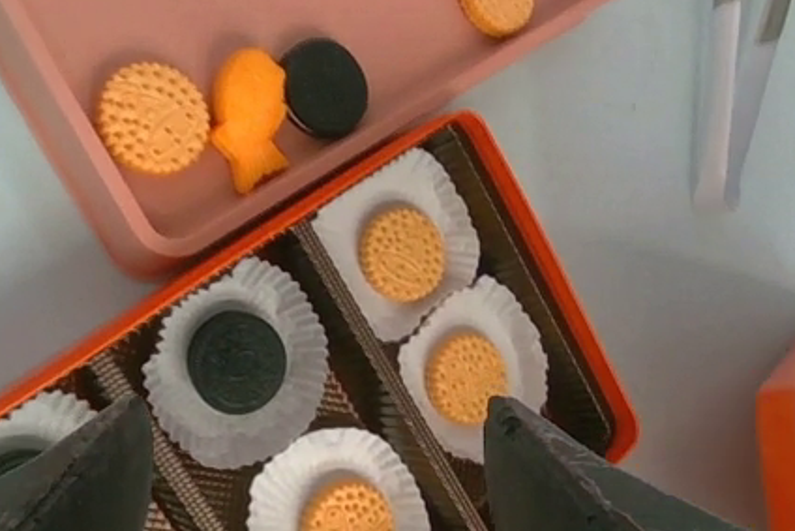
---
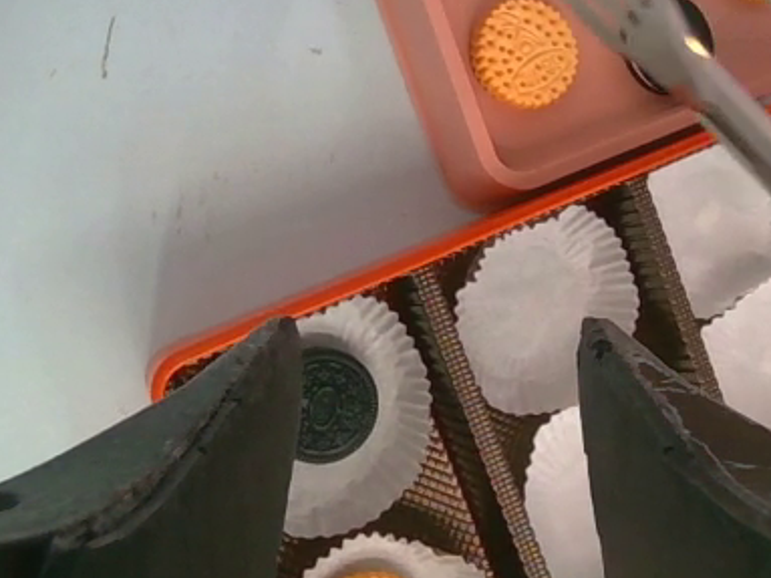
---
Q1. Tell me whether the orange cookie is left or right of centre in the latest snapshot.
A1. right

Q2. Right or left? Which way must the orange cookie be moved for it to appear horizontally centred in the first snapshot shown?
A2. right

